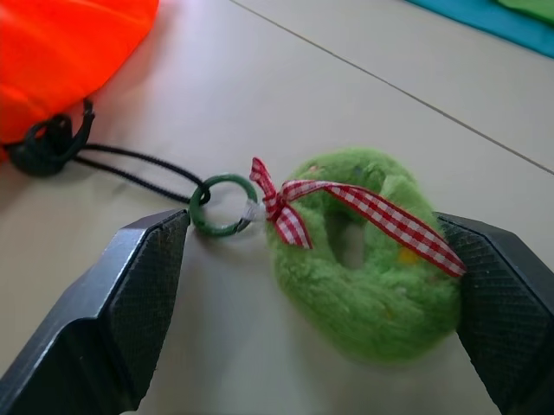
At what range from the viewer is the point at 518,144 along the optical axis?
152 millimetres

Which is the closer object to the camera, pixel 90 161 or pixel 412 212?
pixel 412 212

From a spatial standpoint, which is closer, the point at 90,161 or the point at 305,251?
the point at 305,251

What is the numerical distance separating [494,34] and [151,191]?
9.68 inches

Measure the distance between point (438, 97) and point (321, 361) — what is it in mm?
146

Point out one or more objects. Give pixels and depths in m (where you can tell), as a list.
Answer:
- fuzzy green toggle [372, 269]: 0.086 m
- green ring [223, 205]

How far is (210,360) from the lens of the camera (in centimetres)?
8.6

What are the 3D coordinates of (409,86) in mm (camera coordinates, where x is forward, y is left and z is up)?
(177, -71, 62)

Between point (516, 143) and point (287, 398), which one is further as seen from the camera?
point (516, 143)

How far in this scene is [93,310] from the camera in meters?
0.056

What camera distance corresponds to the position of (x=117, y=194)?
0.116m

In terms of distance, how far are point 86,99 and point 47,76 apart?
0.051 ft

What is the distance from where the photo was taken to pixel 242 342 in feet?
0.292

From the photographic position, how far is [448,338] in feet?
0.299

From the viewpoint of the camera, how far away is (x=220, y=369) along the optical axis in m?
0.085

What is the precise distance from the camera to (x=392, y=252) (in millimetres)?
84

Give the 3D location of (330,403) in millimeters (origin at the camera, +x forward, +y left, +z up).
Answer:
(81, -14, -47)

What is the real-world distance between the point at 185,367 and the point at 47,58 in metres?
0.132
